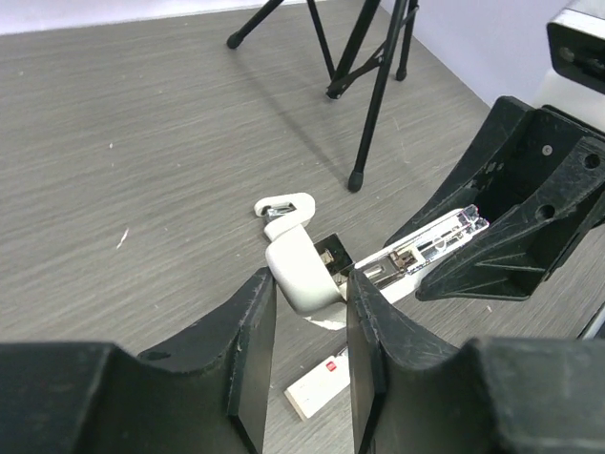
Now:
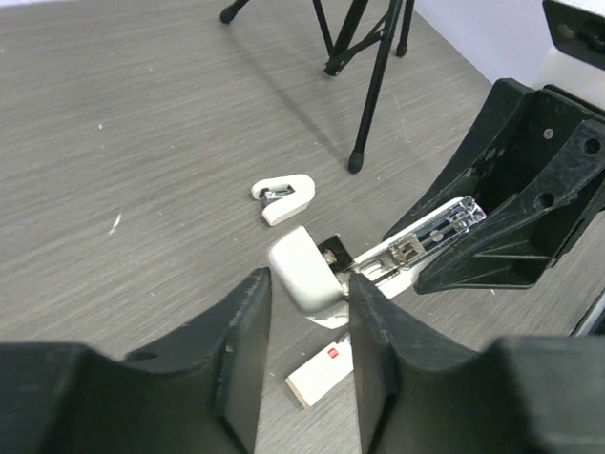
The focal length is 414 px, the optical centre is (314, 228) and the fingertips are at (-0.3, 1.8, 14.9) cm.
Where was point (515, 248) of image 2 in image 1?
[513, 259]
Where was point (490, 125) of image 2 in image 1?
[492, 140]
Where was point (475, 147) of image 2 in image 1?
[476, 160]
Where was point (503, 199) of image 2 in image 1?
[505, 210]
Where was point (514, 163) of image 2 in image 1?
[512, 178]
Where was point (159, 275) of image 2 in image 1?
[164, 288]
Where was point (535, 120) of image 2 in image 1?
[534, 137]
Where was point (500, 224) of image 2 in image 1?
[502, 233]
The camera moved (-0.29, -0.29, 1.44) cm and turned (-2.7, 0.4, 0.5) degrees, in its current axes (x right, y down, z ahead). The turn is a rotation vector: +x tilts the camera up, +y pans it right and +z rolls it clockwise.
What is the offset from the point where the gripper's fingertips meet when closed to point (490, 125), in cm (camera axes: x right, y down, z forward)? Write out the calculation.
Same point in image 1: (492, 140)
Lens distortion: too large to triangulate
Depth ≈ 23.8 cm
Right of the camera = (x - centre x) × depth / focal length = (490 - 314) × 23.8 / 414 = 10.1 cm
Down from the camera = (y - centre y) × depth / focal length = (125 - 228) × 23.8 / 414 = -5.9 cm
From the fingertips = (right, down, depth) - fingertips = (10.1, -5.9, 23.8) - (-0.3, 1.8, 14.9) = (10.4, -7.7, 8.9) cm
Between the fingers? no
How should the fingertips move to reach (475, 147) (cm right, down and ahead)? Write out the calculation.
Same point in image 1: (476, 160)
Lens distortion: small
Without the rotation = (476, 160) rotated by (2.7, -0.4, -0.5) degrees = (473, 139)
Disparity in y = 139 - 147 = -8 px, too small to triangulate
Depth ≈ 24.2 cm
Right of the camera = (x - centre x) × depth / focal length = (475 - 314) × 24.2 / 414 = 9.4 cm
Down from the camera = (y - centre y) × depth / focal length = (147 - 228) × 24.2 / 414 = -4.7 cm
From the fingertips = (right, down, depth) - fingertips = (9.4, -4.7, 24.2) - (-0.3, 1.8, 14.9) = (9.7, -6.5, 9.3) cm
Between the fingers? no
